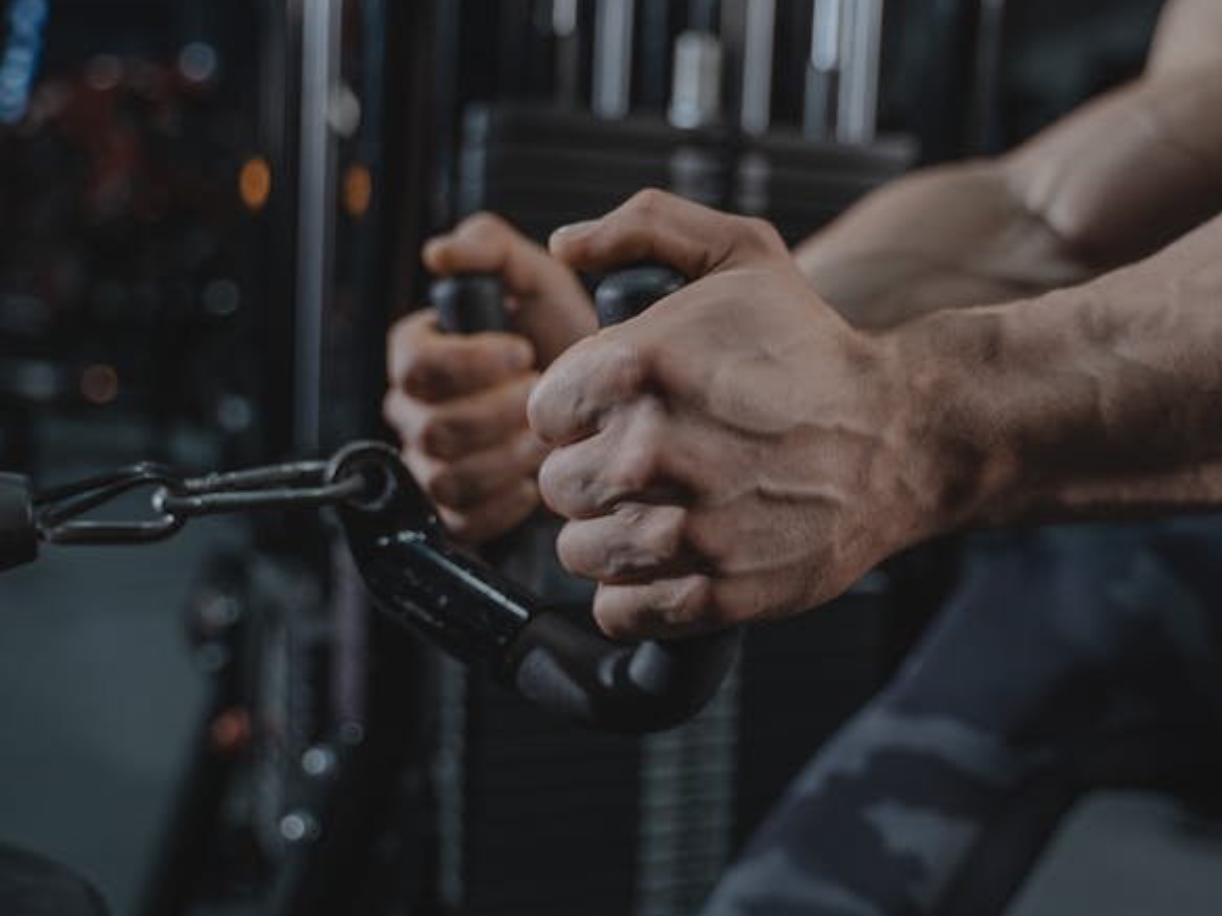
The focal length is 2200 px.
From where this photo was taken, how far away is the carabiner clip at <95, 495>?
[1] 754 millimeters [2] 1424 millimeters [3] 2688 millimeters

[1] 754 millimeters

From where this photo was taken, how far away is the weight stack at <784, 684>?
[1] 5400 millimeters [2] 1446 millimeters [3] 10436 millimeters [4] 2795 millimeters

[2] 1446 millimeters

From where this photo was taken, how far away is point <615, 558>?
[1] 1256 millimeters [2] 743 millimeters [3] 2124 millimeters

[2] 743 millimeters

